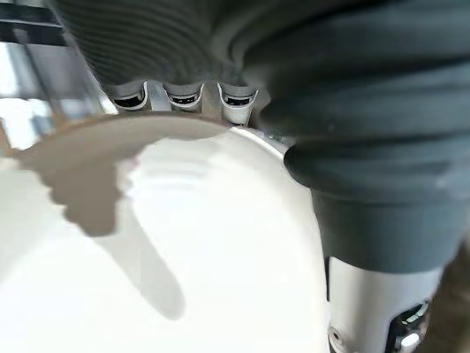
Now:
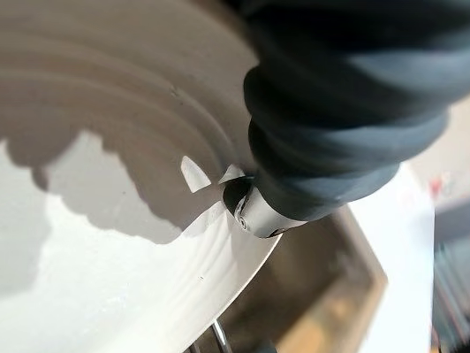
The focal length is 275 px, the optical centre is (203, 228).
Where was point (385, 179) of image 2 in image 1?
moved
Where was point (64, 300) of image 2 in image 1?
out of view
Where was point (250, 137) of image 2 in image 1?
on the gripper
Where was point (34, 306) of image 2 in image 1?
out of view
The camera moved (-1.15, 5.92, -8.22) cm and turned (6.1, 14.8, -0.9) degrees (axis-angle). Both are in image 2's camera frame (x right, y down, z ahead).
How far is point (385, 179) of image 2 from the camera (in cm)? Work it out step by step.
Match in image 1: it moved, so can't triangulate
Depth by eye ≈ 8.3 cm
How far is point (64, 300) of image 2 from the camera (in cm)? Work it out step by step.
Match in image 1: out of view, so can't triangulate
Depth by eye ≈ 14.0 cm
